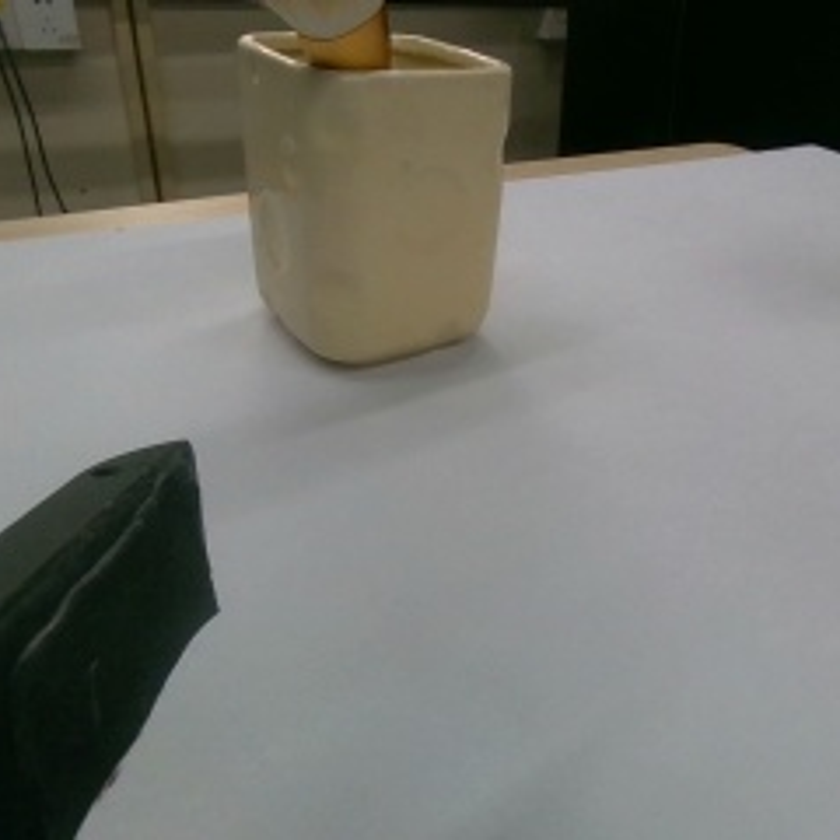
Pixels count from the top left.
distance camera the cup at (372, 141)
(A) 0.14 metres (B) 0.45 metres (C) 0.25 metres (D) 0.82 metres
(C)

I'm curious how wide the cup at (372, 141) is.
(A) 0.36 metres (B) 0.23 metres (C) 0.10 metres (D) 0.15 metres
(C)

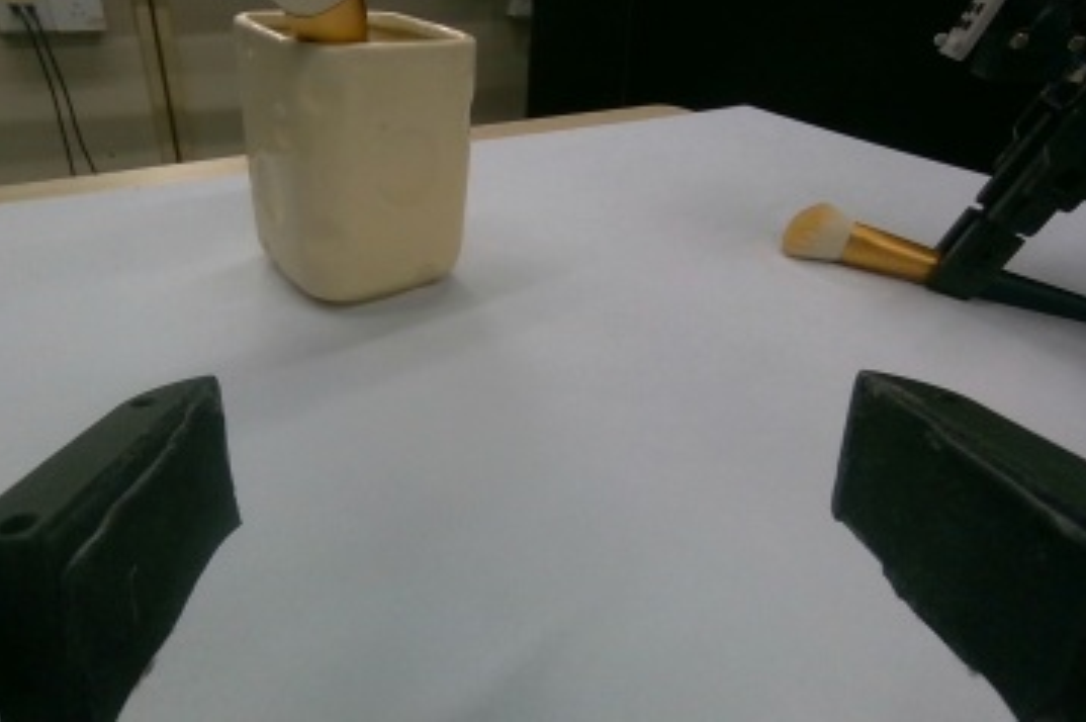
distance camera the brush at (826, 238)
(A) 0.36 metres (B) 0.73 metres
(A)

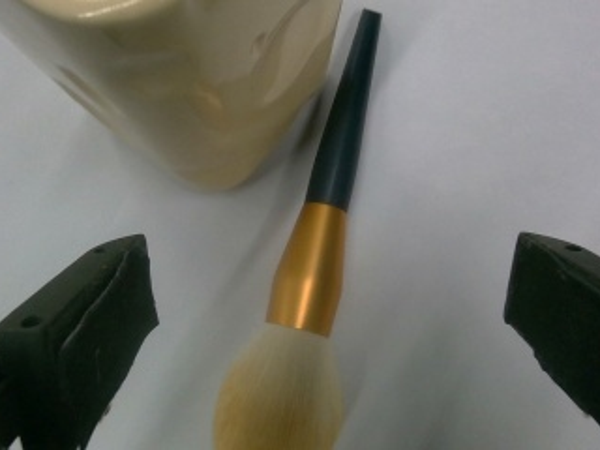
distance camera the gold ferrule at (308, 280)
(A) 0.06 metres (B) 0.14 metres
(B)

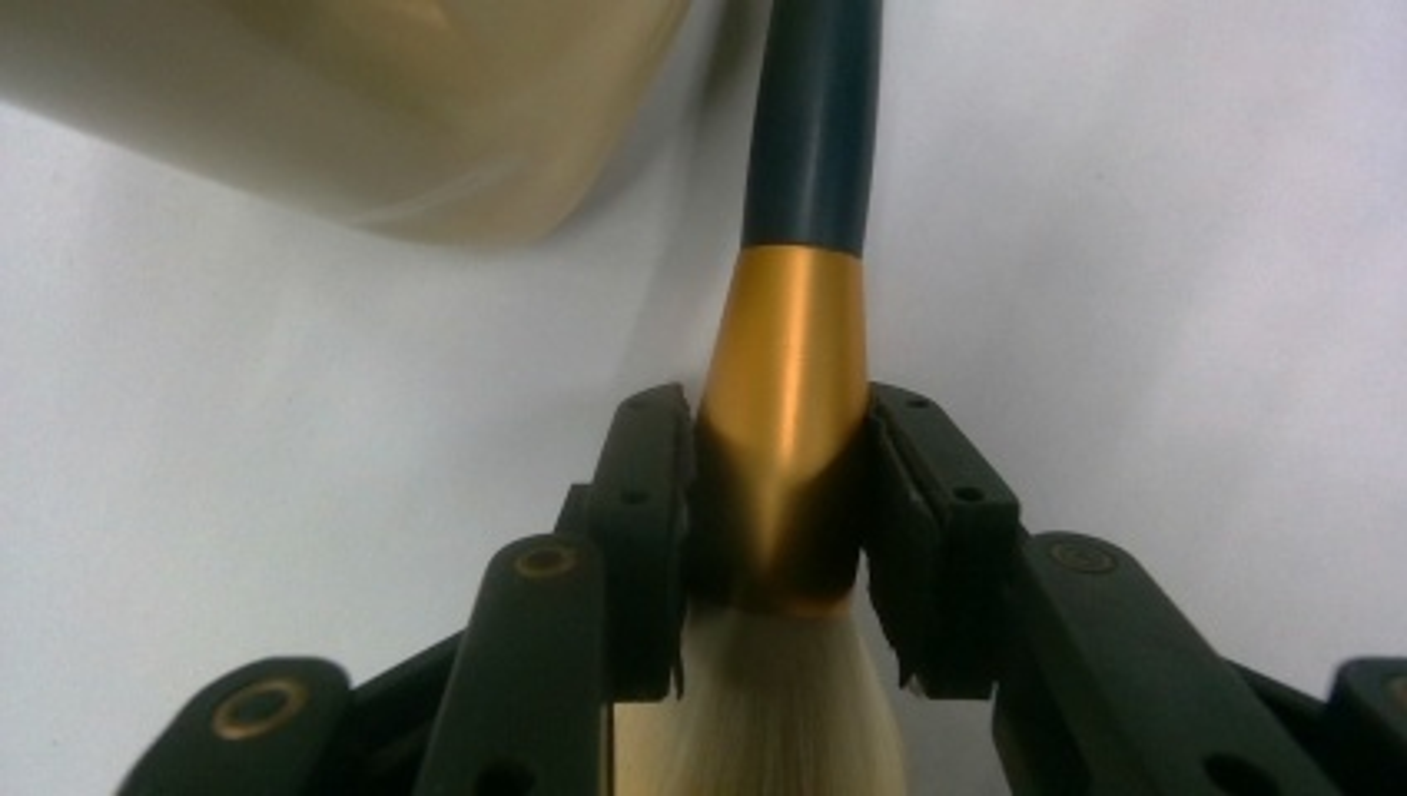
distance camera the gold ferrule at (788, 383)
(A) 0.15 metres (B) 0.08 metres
(B)

